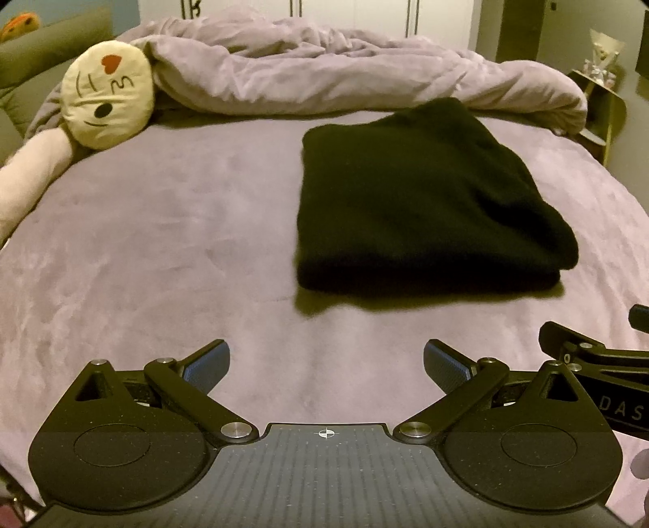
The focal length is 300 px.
point x=125, y=157 observed depth - 505 mm
point x=501, y=227 observed depth - 255 mm
point x=201, y=172 observed depth - 429 mm
point x=394, y=321 observed depth - 246 mm
point x=336, y=130 observed depth - 385 mm
